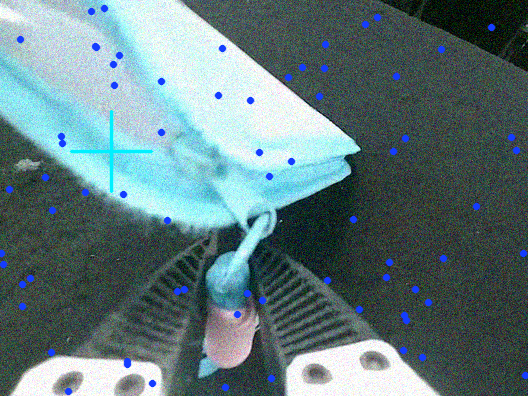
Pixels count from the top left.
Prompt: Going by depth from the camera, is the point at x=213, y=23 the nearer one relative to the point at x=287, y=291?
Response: nope

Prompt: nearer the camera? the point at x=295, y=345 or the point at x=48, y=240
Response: point at x=295, y=345

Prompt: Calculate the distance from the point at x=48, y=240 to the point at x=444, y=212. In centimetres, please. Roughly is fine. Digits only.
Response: 25

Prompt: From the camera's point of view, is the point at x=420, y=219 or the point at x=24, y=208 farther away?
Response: point at x=420, y=219

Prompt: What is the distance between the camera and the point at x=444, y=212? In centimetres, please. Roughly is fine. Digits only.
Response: 25

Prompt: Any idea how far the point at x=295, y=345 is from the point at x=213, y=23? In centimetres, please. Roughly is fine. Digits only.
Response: 32

